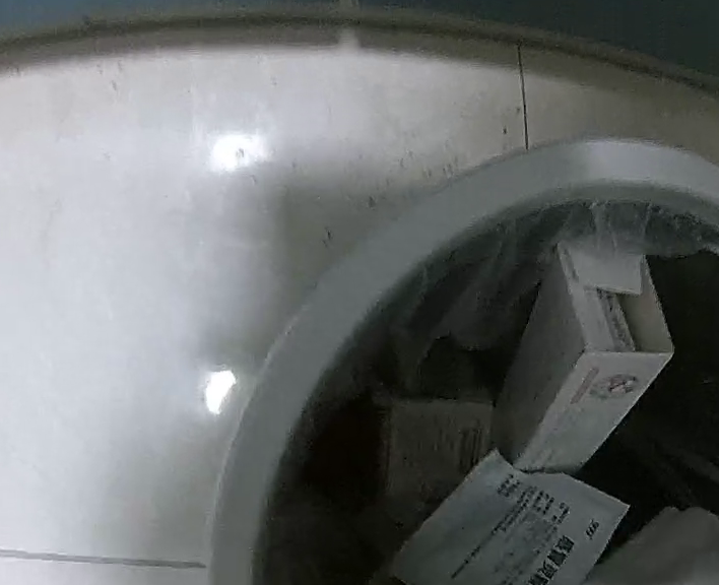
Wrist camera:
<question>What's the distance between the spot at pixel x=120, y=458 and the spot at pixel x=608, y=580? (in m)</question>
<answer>0.329</answer>
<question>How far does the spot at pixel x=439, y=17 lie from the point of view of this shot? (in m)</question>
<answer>0.391</answer>
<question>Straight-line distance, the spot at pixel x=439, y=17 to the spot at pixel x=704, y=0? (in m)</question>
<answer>0.175</answer>
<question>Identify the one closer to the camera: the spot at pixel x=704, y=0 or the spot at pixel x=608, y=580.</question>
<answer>spot at pixel x=608, y=580</answer>
